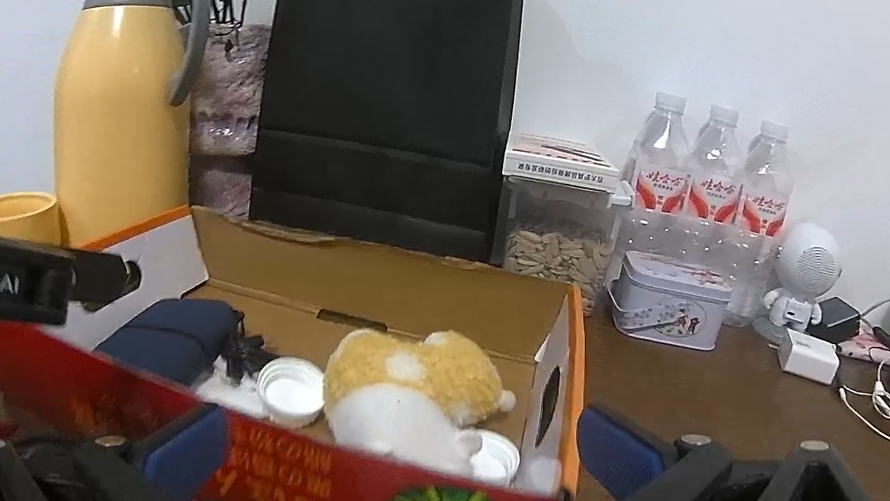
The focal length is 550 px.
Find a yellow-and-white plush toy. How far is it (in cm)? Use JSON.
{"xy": [399, 400], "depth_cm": 25.7}
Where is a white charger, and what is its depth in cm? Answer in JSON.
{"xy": [811, 358], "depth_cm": 41.6}
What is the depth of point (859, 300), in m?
0.509
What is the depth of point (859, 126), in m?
0.453
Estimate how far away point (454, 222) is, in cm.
51.9
